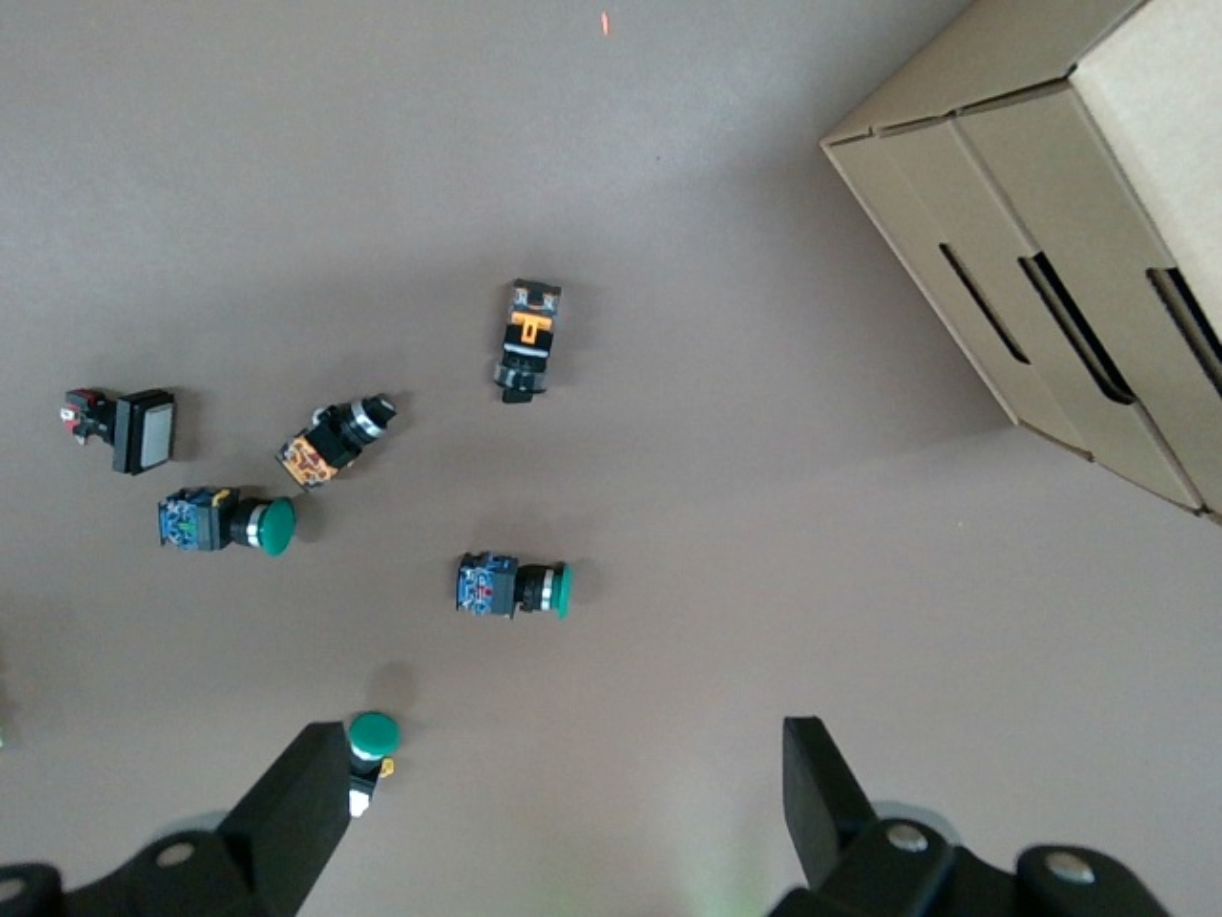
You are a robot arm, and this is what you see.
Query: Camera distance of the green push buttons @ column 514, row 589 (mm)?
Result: about 519 mm
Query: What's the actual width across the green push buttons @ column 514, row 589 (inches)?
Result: about 1.6 in
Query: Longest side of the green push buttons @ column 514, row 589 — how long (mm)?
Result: about 80 mm
